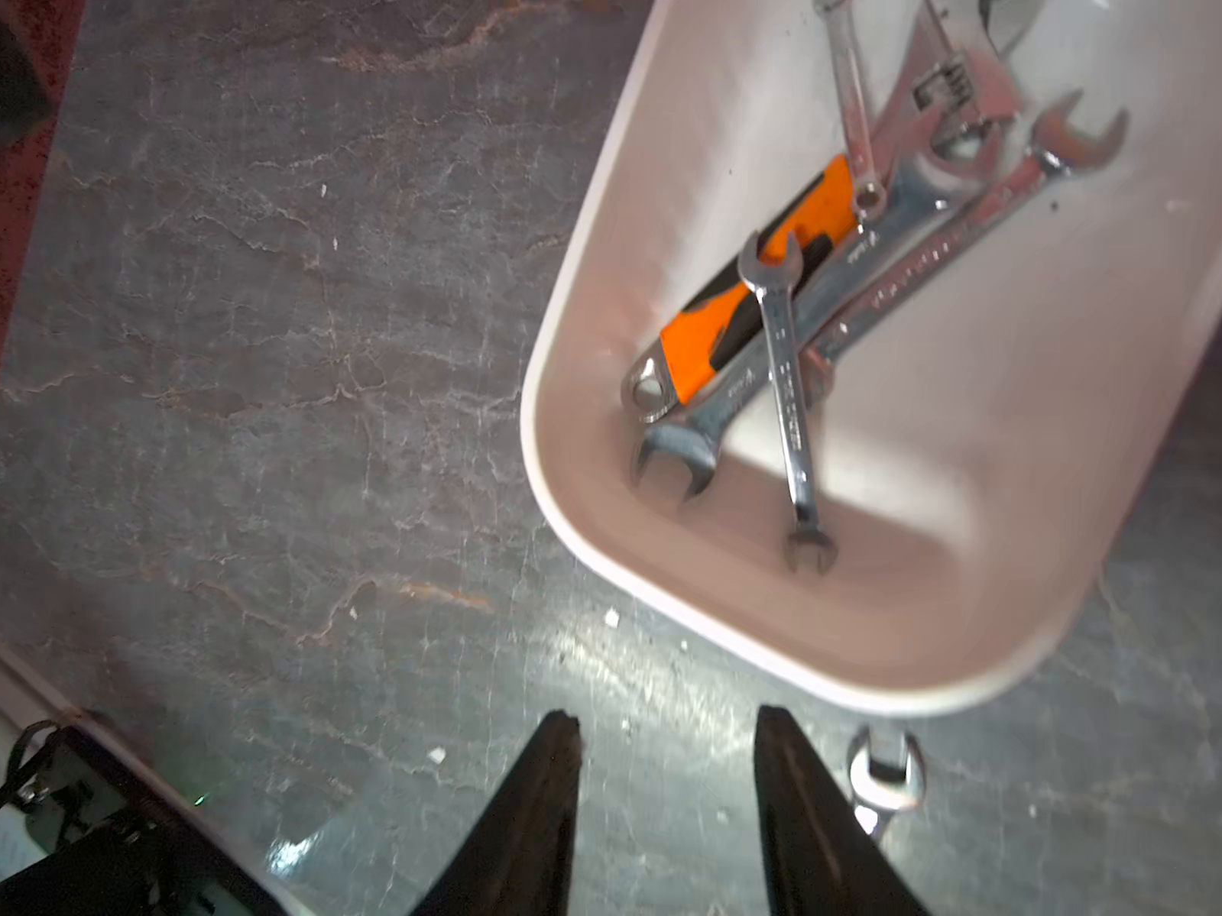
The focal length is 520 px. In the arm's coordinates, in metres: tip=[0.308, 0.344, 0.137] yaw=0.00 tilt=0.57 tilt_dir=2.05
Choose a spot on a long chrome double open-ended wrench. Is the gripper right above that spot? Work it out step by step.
Long chrome double open-ended wrench: pixel (686, 436)
Spot straight below the gripper: (719, 646)
Offset right in the picture ~ -0.023 m
Offset up in the picture ~ 0.062 m
Picture right, in the arm's axes = (cos(yaw), sin(yaw)) = (cos(0.00), sin(0.00)) = (1.000, 0.000)
Picture up, in the arm's axes = (-sin(yaw), cos(yaw)) = (0.000, 1.000)
Move = offset right * picture right + offset up * picture up = -0.023 * (1.000, 0.000) + 0.062 * (0.000, 1.000) = (-0.023, 0.062) m
Goal = tip + move = (0.308, 0.344) + (-0.023, 0.062) = (0.285, 0.406) m
Distance to move = sqrt((-0.023)**2 + 0.062**2) = 0.066 m
Lined up (within 0.02 m)? 0.066 >= 0.02, so no
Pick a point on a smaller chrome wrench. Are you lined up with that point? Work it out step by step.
Smaller chrome wrench: pixel (768, 280)
Spot straight below the gripper: (719, 646)
Offset right in the picture ~ 0.011 m
Offset up in the picture ~ 0.114 m
Picture right, in the arm's axes = (cos(yaw), sin(yaw)) = (cos(0.00), sin(0.00)) = (1.000, 0.000)
Picture up, in the arm's axes = (-sin(yaw), cos(yaw)) = (0.000, 1.000)
Move = offset right * picture right + offset up * picture up = 0.011 * (1.000, 0.000) + 0.114 * (0.000, 1.000) = (0.011, 0.114) m
Goal = tip + move = (0.308, 0.344) + (0.011, 0.114) = (0.319, 0.458) m
Distance to move = sqrt(0.011**2 + 0.114**2) = 0.115 m
Lined up (within 0.02 m)? 0.115 >= 0.02, so no
